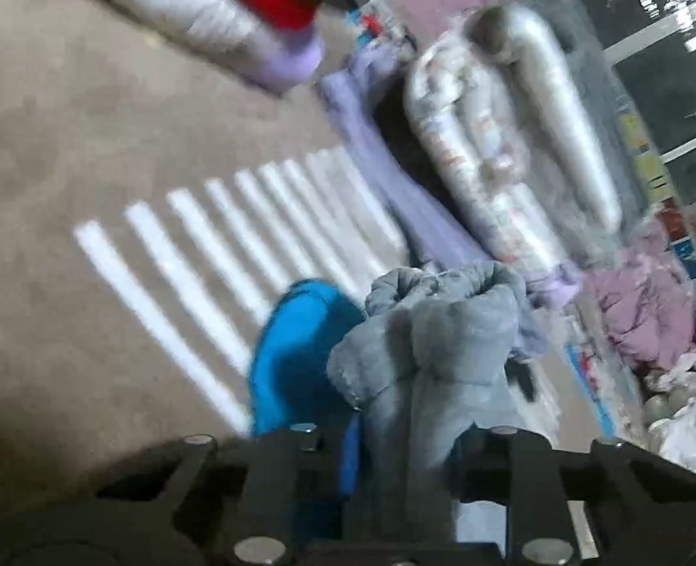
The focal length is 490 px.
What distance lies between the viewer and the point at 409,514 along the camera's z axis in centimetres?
10.6

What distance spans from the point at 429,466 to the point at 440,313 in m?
0.041

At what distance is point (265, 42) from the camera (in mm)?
230

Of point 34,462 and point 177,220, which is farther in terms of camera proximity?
point 177,220

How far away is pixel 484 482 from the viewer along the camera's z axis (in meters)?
0.095

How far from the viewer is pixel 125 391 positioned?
0.118 metres

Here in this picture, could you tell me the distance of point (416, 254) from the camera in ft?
1.069

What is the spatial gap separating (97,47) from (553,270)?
1.161 feet

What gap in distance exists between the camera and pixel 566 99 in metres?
0.292

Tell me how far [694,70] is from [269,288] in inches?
67.49

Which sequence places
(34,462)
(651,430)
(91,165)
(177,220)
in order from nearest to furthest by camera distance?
(34,462) → (91,165) → (177,220) → (651,430)

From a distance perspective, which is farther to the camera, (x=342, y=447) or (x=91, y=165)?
(x=91, y=165)

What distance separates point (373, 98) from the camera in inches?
13.05

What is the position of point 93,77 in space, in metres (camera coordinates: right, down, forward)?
(-0.099, -0.078, 0.156)

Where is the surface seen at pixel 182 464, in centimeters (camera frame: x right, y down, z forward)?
(-3.3, 3.4, 8.5)

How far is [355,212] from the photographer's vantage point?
284 millimetres

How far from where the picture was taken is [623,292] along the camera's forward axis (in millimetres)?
1232

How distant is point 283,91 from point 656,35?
158.3 centimetres

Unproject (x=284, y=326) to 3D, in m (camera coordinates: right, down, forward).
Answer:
(-0.024, 0.016, 0.185)

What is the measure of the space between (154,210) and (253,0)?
123mm

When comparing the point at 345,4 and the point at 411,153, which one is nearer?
the point at 345,4

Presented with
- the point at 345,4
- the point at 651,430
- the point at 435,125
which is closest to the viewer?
the point at 345,4

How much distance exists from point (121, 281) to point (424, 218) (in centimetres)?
24.8
